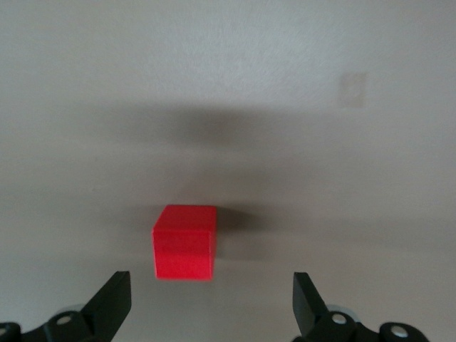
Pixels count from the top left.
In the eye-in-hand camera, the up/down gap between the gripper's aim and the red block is 11 millimeters up.
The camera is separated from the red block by 229 millimeters.
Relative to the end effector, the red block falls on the left.
